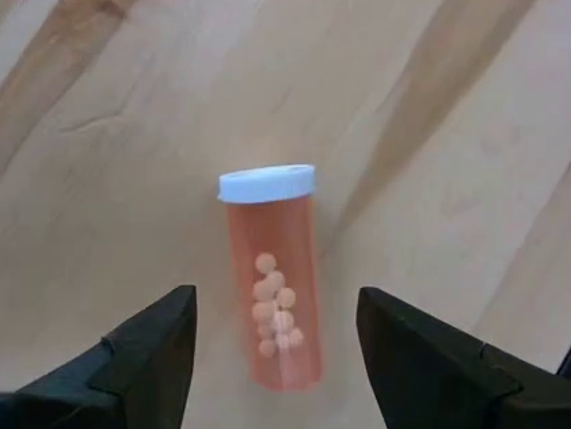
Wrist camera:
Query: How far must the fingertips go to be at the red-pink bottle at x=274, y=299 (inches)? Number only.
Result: 0.5
